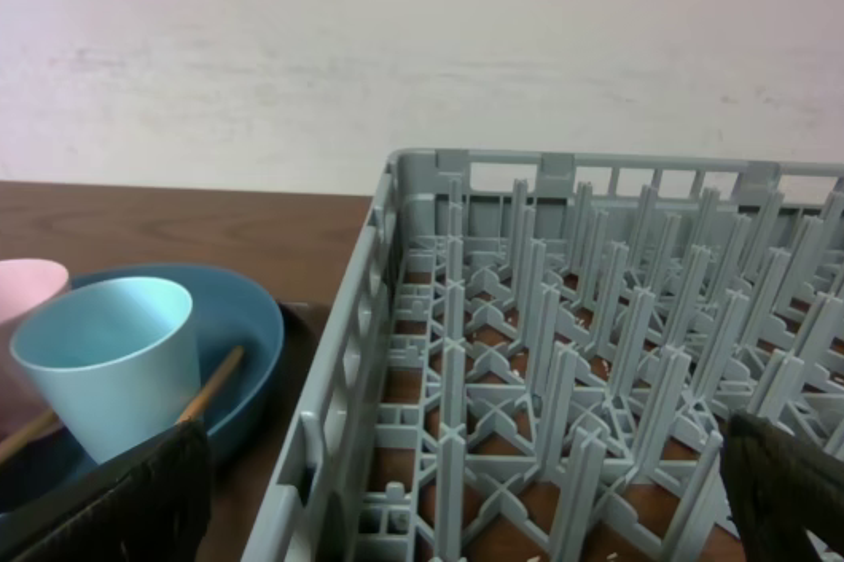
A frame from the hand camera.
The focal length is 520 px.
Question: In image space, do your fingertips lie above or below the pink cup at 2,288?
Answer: below

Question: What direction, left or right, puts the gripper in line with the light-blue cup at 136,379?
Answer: left

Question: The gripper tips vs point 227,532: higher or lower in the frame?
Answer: higher

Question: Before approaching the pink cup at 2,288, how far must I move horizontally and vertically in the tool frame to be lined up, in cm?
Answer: left 26.1 cm, down 5.9 cm

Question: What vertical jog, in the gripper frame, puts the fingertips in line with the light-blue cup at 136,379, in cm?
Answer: down 7.2 cm

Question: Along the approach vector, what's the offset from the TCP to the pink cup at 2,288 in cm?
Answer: around 18.9 cm

